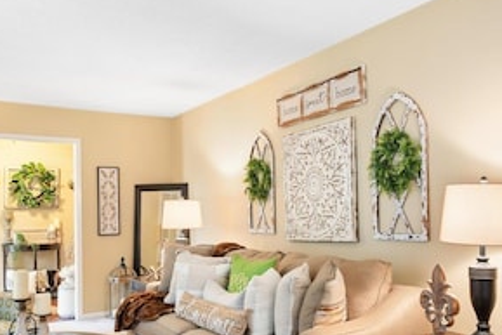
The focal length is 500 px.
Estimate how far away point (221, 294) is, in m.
3.32
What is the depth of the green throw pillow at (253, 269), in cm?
345.1
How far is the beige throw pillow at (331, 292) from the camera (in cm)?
260.5
